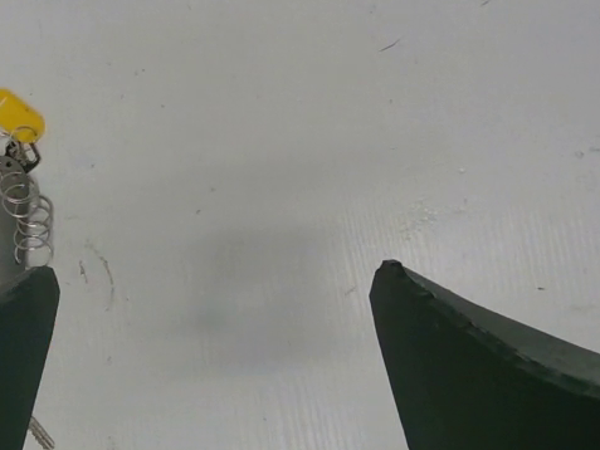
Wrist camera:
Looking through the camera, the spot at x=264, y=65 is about 14.0in away.
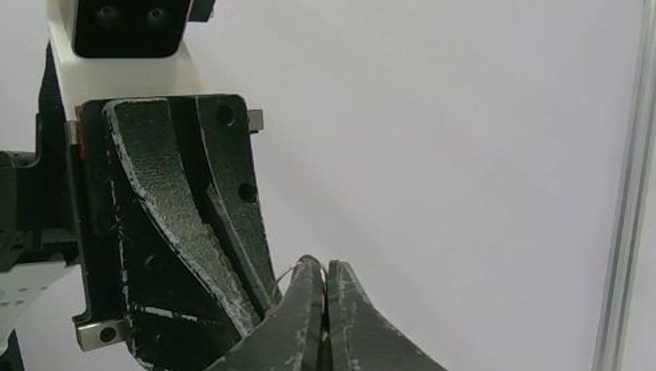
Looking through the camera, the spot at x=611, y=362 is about 34.7in away.
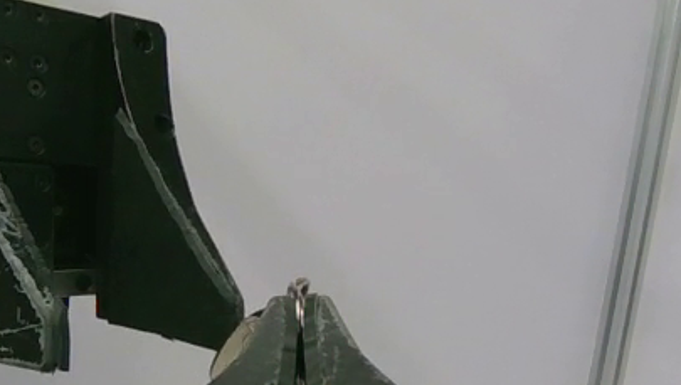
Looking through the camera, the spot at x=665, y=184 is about 34.8in away.
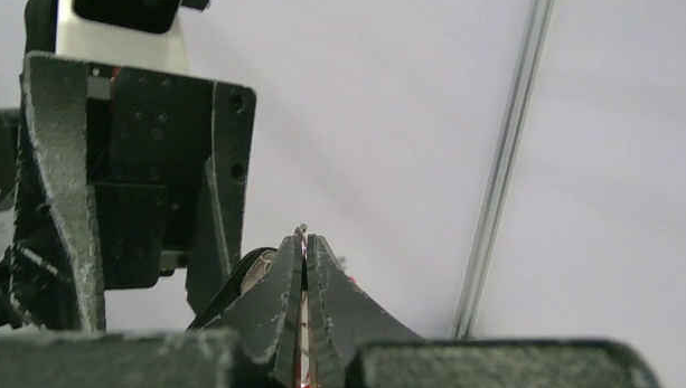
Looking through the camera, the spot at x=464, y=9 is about 31.7in away.
